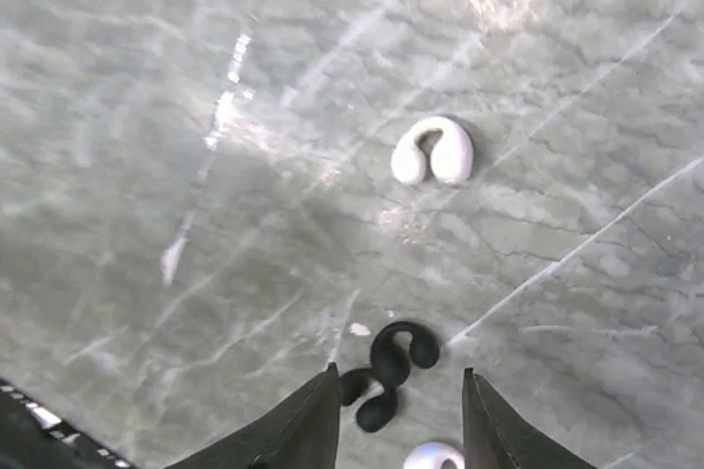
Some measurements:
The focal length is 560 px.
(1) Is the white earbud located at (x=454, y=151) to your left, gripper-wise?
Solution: no
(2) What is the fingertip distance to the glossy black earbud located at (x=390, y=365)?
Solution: It measures 0.063 m.
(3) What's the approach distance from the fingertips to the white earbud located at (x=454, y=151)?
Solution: About 0.074 m, forward only.
